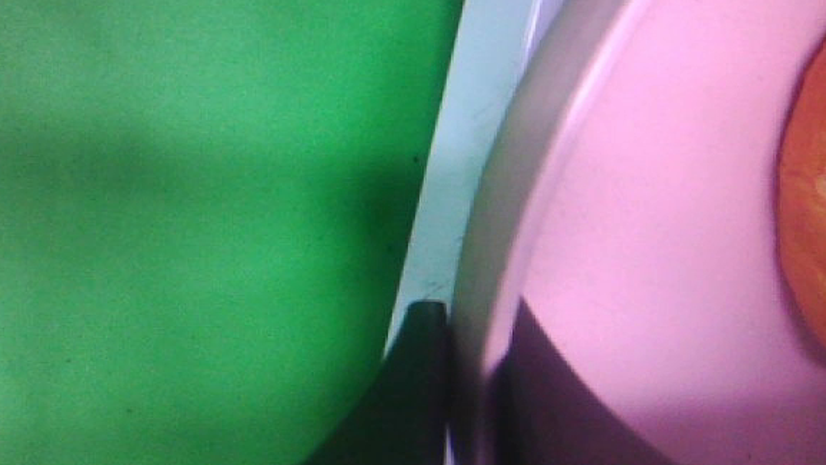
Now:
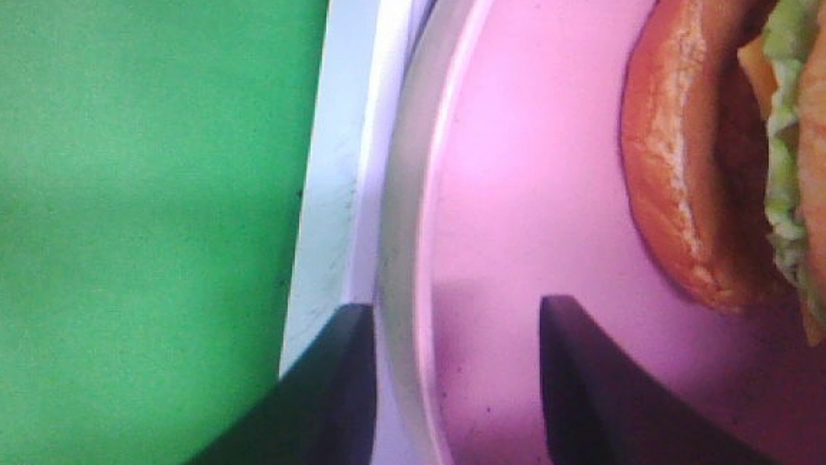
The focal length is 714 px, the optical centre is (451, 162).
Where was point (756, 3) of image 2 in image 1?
out of view
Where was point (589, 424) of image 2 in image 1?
on the gripper
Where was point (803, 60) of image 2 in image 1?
out of view
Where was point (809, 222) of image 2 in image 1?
out of view
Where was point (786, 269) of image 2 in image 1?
out of view
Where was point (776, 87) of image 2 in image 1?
out of view
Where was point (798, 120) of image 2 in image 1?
out of view
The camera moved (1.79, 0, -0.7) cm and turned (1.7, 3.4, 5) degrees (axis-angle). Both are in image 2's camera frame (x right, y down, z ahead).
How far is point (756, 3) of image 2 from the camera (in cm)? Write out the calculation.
Match in image 1: out of view, so can't triangulate
Depth ≈ 18.2 cm
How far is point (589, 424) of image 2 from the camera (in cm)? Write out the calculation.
Match in image 1: it moves with the camera, so can't triangulate
Depth ≈ 9.5 cm
